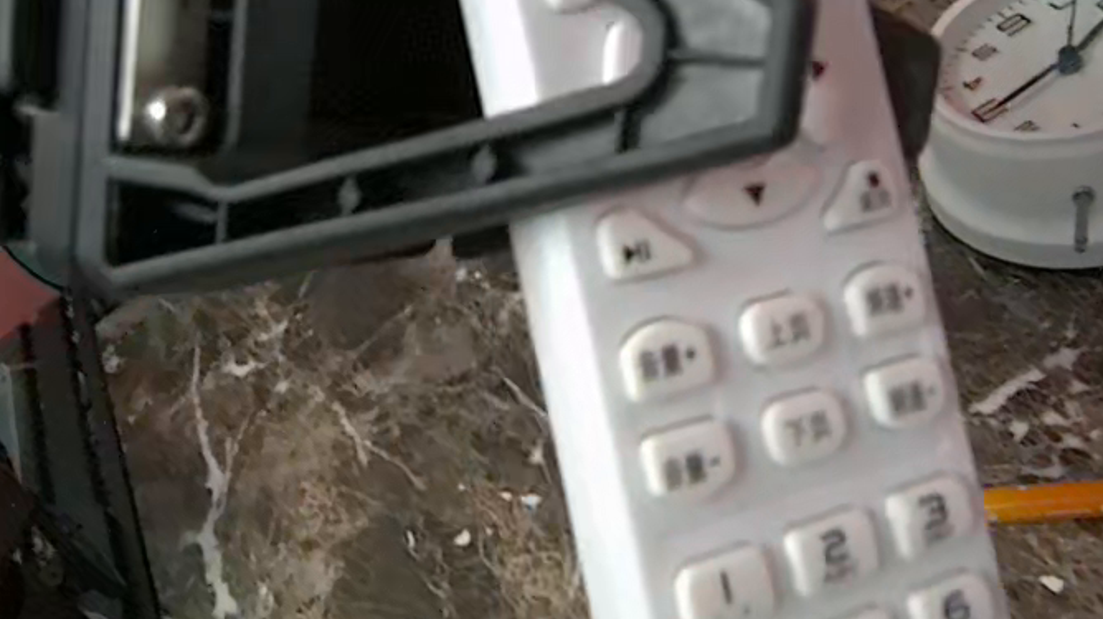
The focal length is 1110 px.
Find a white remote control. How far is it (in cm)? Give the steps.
Pixel: (733, 326)
Endpoints: (536, 344), (923, 262)
Span in the image = √((923 − 536)² + (344 − 262)²) = 396 px
Actual span ≈ 4.0 cm
Depth = focal length × actual span / span in the image = 1110 × 4.0 / 396 = 11.2 cm
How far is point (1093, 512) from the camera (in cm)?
33.3
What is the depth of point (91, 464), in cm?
59.4
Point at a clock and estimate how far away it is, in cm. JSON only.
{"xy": [1097, 147], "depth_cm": 36.2}
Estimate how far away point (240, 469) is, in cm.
53.4
